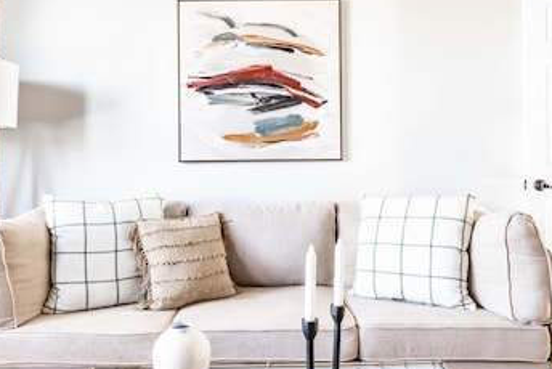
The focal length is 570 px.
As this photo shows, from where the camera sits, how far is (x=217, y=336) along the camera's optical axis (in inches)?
83.4

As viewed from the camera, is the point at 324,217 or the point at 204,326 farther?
the point at 324,217

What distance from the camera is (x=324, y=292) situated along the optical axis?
2.62 m

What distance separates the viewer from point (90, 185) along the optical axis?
3126mm

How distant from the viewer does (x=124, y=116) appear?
3.11 metres

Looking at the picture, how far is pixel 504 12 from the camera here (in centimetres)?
309

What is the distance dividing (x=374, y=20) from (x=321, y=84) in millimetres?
462

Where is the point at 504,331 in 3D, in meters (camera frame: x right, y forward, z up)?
(0.85, 2.14, -0.55)

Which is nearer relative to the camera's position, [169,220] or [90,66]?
[169,220]

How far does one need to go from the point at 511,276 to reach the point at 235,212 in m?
1.26

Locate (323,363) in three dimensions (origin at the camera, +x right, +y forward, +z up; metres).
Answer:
(0.15, 1.86, -0.58)

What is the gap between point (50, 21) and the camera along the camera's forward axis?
3.09 metres

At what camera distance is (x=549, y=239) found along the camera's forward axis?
3014mm

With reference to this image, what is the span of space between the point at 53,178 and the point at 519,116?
257cm

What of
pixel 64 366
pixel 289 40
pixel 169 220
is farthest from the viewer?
pixel 289 40

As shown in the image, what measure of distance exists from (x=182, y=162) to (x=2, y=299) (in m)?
1.24

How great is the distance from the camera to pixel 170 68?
3099 millimetres

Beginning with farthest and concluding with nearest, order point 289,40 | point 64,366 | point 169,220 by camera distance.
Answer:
point 289,40 → point 169,220 → point 64,366

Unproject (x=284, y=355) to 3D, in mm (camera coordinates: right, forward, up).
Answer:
(33, 2118, -629)

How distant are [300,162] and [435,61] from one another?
3.04 feet

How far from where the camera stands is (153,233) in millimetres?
2424

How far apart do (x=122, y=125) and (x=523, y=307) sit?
7.10 feet
